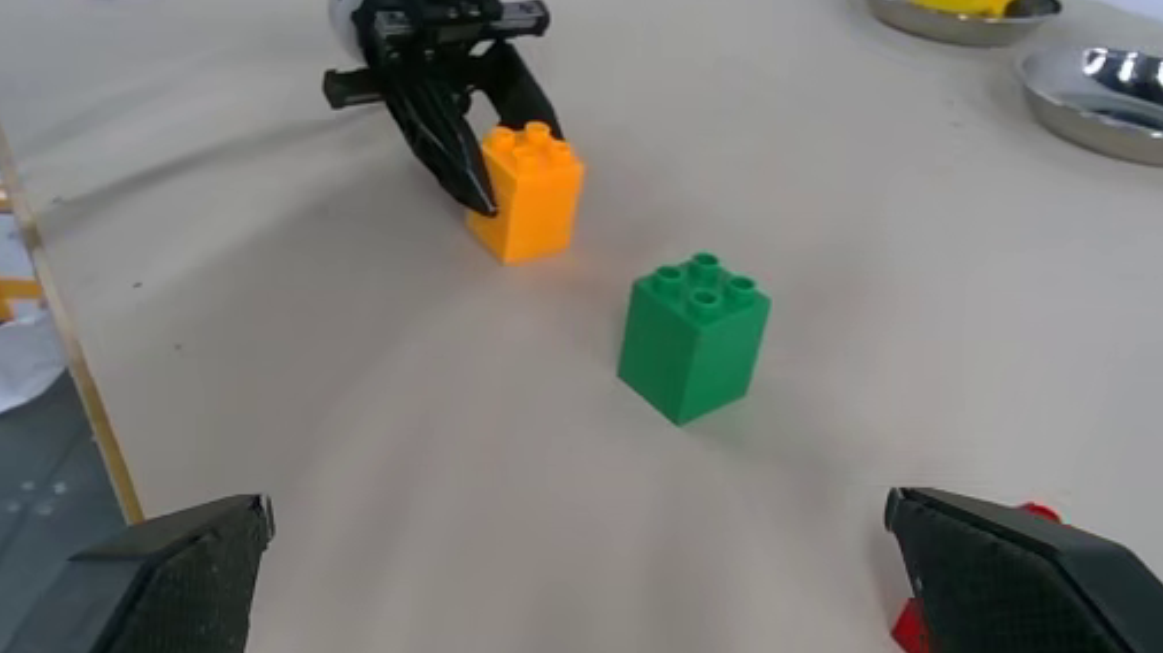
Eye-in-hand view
The orange cube at <525, 187> lies at a distance from the green cube at <697, 336> of about 4.2 inches.
The green cube at <697, 336> has a width of 1.7 inches.
